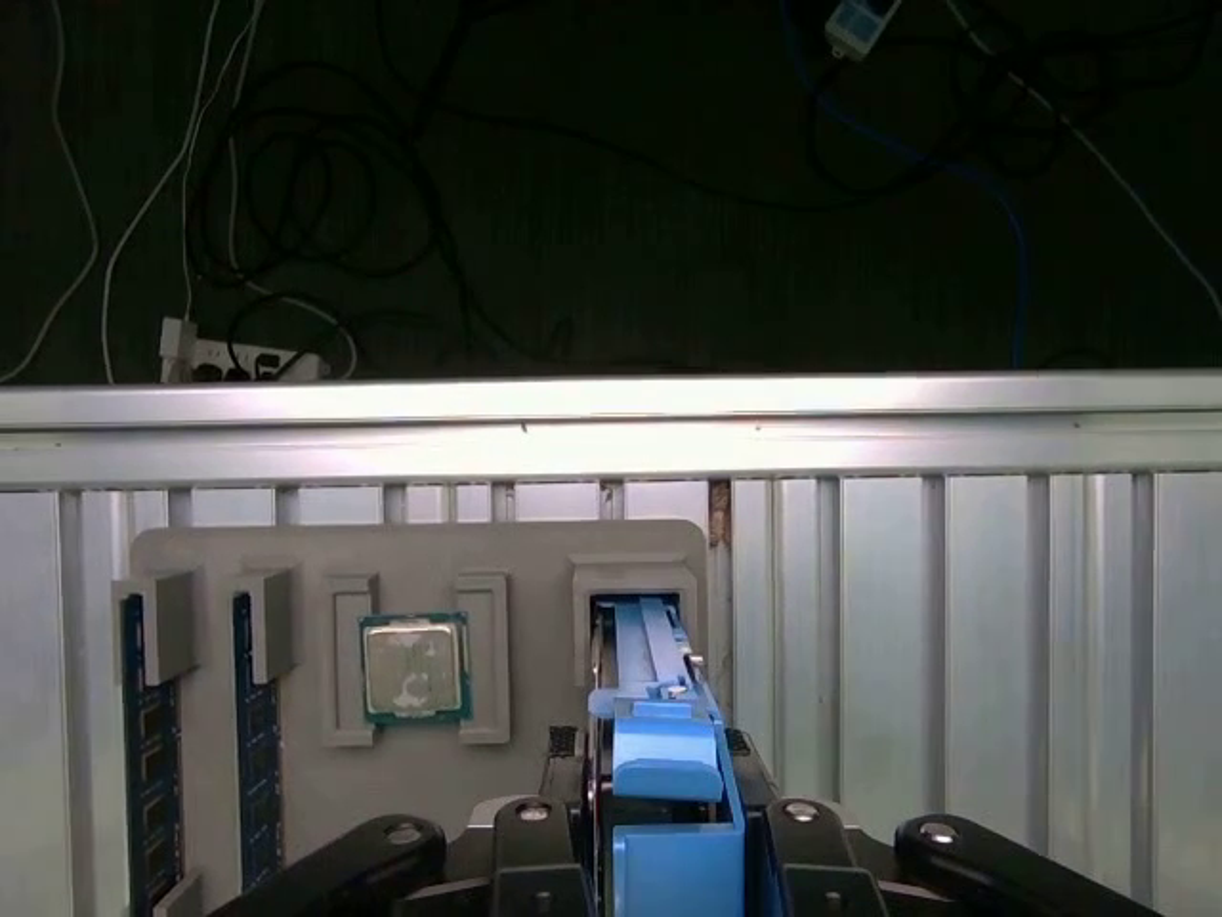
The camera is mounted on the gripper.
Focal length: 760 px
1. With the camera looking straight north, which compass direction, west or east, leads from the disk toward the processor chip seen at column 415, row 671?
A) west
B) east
A) west
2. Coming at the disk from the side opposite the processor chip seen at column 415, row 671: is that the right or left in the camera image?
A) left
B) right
B) right
